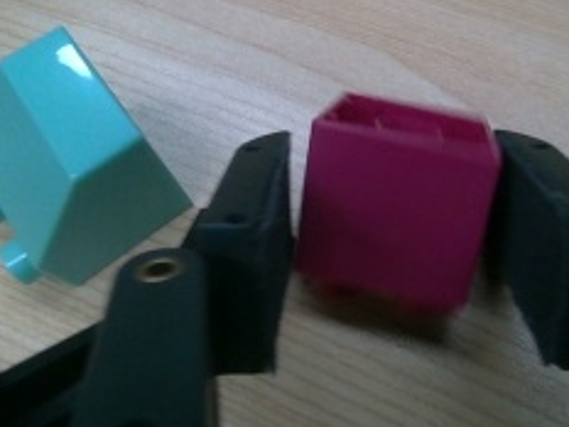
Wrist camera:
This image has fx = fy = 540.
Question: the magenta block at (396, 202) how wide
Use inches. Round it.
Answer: 1 in

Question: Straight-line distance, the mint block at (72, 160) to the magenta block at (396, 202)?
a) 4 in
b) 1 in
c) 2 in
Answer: c

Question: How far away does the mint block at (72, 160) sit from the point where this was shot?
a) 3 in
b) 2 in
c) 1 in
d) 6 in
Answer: a

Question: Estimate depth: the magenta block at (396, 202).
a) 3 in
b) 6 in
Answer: a

